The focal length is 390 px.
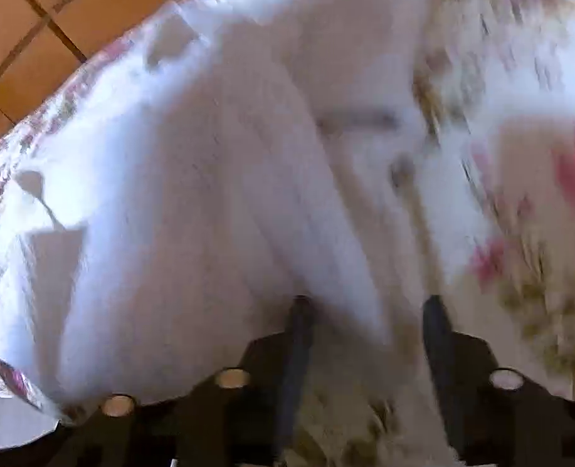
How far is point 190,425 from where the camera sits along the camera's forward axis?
0.069 meters

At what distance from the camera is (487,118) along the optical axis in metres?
0.178

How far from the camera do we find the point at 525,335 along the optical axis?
128 mm

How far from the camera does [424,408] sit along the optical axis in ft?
0.441

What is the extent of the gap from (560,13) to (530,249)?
7.76 inches

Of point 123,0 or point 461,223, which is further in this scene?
point 123,0

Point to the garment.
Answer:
[188,195]

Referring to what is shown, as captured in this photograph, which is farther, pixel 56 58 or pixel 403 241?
pixel 56 58

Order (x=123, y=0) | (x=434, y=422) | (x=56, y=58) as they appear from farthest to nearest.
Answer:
(x=56, y=58)
(x=123, y=0)
(x=434, y=422)

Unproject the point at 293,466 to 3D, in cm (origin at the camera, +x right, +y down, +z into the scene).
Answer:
(-0.2, 10.0, 14.6)

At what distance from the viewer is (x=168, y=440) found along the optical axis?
6.9 cm

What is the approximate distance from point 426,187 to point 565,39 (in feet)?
0.507

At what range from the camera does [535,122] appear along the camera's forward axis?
16.4 cm

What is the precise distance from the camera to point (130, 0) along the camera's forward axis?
1.904ft

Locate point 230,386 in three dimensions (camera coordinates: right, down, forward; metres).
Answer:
(-0.014, 0.034, 0.081)

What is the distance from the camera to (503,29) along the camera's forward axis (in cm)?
20.5

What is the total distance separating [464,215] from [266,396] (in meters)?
0.126

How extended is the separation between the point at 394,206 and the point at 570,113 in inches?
4.34
